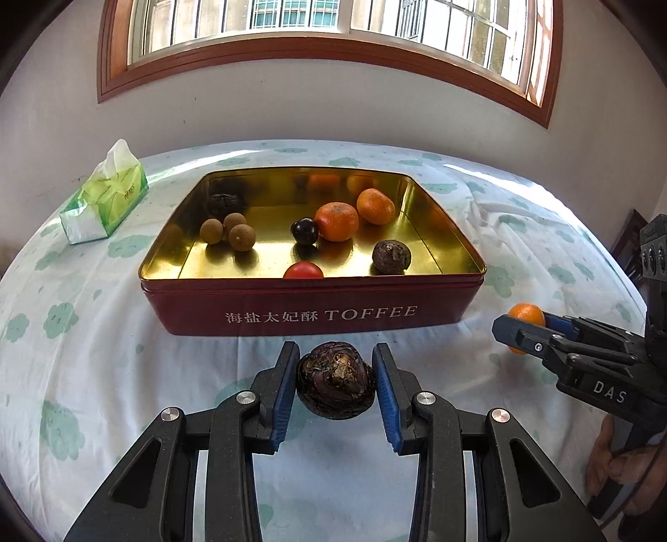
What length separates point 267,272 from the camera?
0.209 m

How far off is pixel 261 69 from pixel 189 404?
0.720 metres

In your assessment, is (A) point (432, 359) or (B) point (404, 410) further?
(A) point (432, 359)

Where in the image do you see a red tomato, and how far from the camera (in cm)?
[304, 271], 17.4 cm

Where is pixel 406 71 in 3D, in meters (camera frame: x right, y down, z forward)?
(0.193, -0.571, 0.502)

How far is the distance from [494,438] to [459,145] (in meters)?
0.845

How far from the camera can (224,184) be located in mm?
253

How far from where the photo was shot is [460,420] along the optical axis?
7.0cm

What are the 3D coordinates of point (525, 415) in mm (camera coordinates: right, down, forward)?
(136, 95, 127)

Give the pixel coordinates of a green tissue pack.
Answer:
(104,206)

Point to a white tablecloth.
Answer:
(104,341)

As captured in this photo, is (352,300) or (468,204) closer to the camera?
(352,300)

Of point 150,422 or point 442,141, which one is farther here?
point 442,141

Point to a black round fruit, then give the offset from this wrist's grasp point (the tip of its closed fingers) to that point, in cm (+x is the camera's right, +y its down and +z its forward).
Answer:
(304,232), offset (-2.7, -7.9, 9.2)

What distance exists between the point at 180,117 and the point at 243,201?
0.552 meters

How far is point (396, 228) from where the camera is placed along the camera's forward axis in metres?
0.278

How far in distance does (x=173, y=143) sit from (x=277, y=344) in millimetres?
741

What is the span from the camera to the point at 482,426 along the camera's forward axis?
0.214 ft

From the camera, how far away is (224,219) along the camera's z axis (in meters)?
0.246

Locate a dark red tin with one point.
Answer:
(316, 314)

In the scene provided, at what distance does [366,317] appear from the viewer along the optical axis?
6.34 inches

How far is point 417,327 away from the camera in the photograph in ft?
0.591

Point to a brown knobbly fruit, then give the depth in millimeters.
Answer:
(391, 257), 208 millimeters
